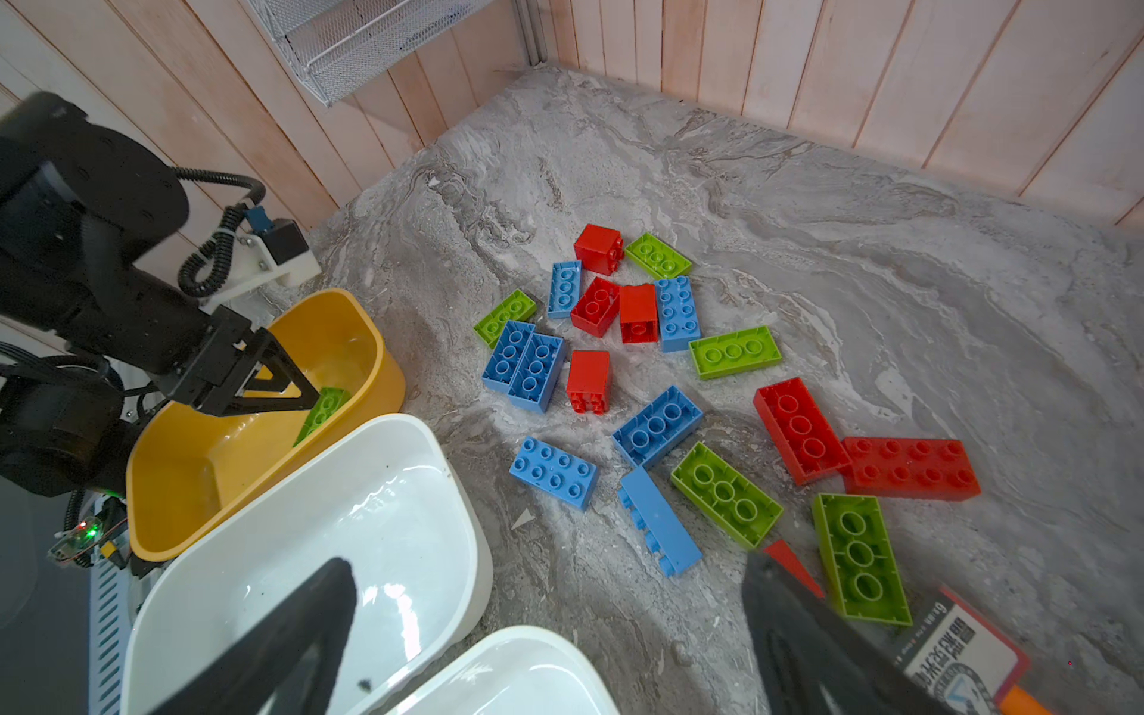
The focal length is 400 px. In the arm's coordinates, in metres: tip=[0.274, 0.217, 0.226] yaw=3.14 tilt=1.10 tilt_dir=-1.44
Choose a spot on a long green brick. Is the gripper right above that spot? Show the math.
Long green brick: pixel (740, 351)
Going straight down, the gripper lands at: (620, 624)
Offset right in the image ≈ 0.121 m
Offset up in the image ≈ 0.174 m
Image right, in the arm's axes = (cos(yaw), sin(yaw)) = (cos(3.14), sin(3.14)) = (-1.000, 0.002)
Image up, in the arm's axes = (-sin(yaw), cos(yaw)) = (-0.002, -1.000)
Move = offset right × image right + offset up × image up = 0.121 × (-1.000, 0.002) + 0.174 × (-0.002, -1.000) = (-0.121, -0.174) m
New position = tip + move = (0.274, 0.217) + (-0.121, -0.174) = (0.153, 0.043) m
Length of the move = √((-0.121)² + (-0.174)²) = 0.212 m
Lined up (within 0.02 m)? 0.212 ≥ 0.02, so no
